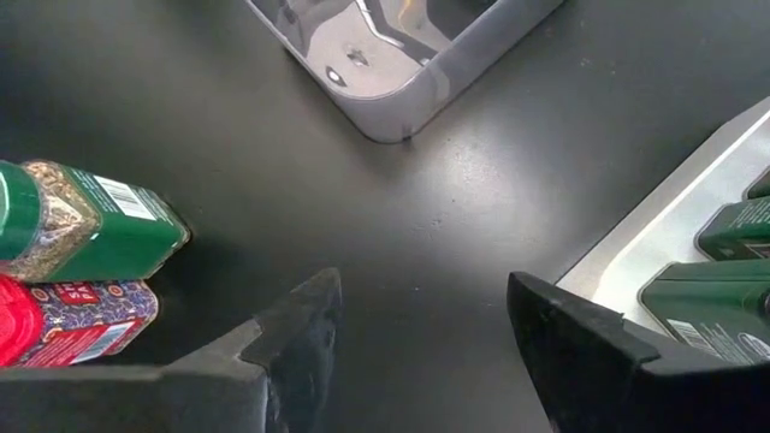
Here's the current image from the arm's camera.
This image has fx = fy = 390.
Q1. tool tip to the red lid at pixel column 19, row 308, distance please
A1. 17.7 cm

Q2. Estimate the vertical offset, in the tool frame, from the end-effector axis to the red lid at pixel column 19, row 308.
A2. down: 3.7 cm

